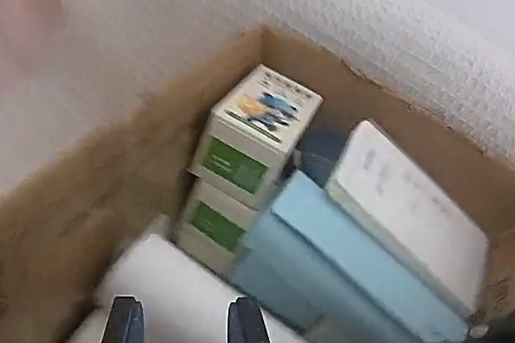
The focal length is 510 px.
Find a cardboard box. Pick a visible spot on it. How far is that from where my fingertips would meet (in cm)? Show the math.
Where the fingertips would meet: at (195, 317), depth: about 13.1 cm
Cardboard box: at (255, 126), depth: about 28.8 cm
Forward = object depth - fingertip depth = 28.8 - 13.1 = 15.7 cm
Right of the fingertips: about 3.4 cm
Down from the fingertips: about -6.7 cm
Straight-line distance = sqrt(forward^2 + right^2 + down^2) = sqrt(15.7^2 + 3.4^2 + (-6.7)^2) = 17.4 cm
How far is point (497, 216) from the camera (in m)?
0.324
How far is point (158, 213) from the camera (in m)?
0.296
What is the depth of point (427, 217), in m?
0.308
